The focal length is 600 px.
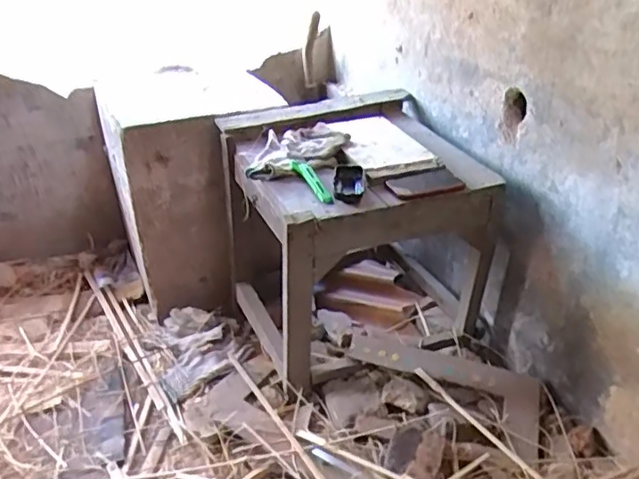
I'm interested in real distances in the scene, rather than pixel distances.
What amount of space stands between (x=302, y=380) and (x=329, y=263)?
269 mm

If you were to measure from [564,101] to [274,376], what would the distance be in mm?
753

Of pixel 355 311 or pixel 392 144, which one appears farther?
pixel 355 311

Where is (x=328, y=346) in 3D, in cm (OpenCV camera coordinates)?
(2.1, 24.5, 137.3)

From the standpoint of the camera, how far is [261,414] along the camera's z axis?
1.129m

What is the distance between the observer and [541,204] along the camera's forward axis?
111.3cm

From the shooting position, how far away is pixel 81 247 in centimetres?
179.1

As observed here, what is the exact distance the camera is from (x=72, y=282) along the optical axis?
5.384 feet

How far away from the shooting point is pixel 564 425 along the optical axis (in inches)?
44.22

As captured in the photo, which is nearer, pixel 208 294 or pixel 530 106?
pixel 530 106

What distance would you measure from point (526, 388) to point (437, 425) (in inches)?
8.72

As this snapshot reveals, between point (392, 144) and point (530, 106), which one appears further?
point (392, 144)

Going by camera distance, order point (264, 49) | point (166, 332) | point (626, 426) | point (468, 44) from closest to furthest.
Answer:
point (626, 426) < point (468, 44) < point (166, 332) < point (264, 49)

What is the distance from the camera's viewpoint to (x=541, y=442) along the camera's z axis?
3.582 feet

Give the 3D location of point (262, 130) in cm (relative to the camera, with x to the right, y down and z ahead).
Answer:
(-12.0, -23.1, 127.6)

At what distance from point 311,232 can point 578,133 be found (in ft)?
1.545

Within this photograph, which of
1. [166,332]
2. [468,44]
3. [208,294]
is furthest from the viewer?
[208,294]

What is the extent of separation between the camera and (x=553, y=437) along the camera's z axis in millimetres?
1103

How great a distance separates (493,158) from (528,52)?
22.7 centimetres

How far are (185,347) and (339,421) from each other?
0.390 metres

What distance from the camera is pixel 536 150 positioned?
3.588ft

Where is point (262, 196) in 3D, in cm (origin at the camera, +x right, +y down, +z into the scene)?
(-10.6, -8.0, 112.3)

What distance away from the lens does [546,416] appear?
1.134 meters
